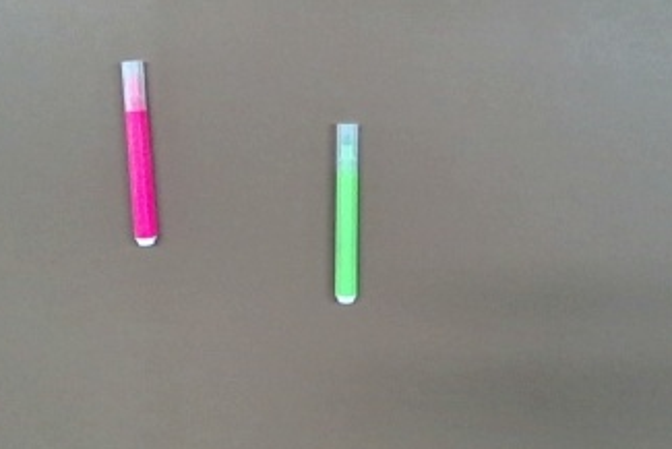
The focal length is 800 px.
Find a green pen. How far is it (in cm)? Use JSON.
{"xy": [348, 133], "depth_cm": 57.9}
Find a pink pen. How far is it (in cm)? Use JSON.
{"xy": [133, 69], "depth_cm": 56.9}
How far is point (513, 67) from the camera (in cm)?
57.8
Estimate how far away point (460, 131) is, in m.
0.583
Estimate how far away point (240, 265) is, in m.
0.594
